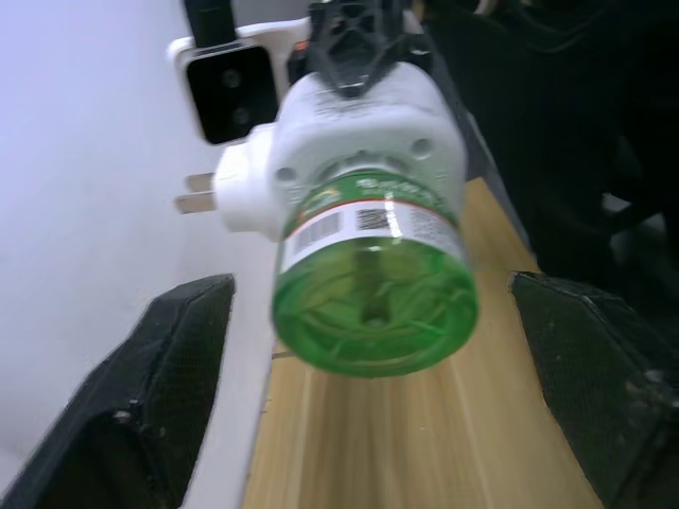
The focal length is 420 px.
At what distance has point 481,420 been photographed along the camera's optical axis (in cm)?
32.3

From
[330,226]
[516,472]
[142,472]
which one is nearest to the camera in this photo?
[142,472]

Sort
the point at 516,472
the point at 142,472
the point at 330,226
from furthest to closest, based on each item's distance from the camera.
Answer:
the point at 516,472, the point at 330,226, the point at 142,472

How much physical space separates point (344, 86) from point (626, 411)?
91mm

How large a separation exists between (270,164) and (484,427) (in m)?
0.293

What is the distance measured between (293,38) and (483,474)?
0.980 feet

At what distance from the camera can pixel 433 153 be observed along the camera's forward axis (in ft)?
0.349

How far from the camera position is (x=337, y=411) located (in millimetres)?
392

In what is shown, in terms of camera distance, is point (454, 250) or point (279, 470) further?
point (279, 470)

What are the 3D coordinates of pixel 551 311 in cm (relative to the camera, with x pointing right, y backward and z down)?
(4.4, -8.5, 1.3)

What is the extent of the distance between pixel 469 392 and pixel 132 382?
0.334 m

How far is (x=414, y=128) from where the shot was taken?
0.335 feet

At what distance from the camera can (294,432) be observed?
15.67 inches

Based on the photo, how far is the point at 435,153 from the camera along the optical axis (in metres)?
0.106

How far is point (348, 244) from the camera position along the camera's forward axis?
0.263 ft

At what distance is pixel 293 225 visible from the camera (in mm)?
97

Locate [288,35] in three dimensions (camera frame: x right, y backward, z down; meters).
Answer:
(-0.021, -0.188, -0.094)

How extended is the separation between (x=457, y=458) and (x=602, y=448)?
0.888 feet

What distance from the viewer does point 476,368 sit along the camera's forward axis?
0.361 metres

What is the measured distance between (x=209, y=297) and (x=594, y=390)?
0.072 metres

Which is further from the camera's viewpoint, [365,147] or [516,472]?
[516,472]

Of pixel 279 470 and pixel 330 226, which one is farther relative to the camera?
pixel 279 470

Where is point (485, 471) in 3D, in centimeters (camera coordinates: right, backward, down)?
(10.6, -29.2, 15.7)
